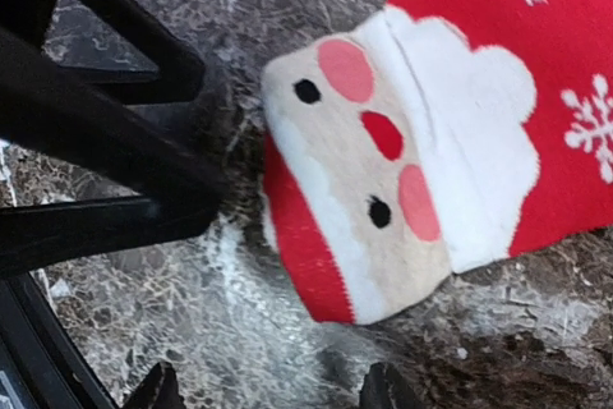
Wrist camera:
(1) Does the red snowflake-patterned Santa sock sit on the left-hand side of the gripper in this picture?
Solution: no
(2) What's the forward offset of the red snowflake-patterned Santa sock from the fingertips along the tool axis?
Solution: 4.3 cm
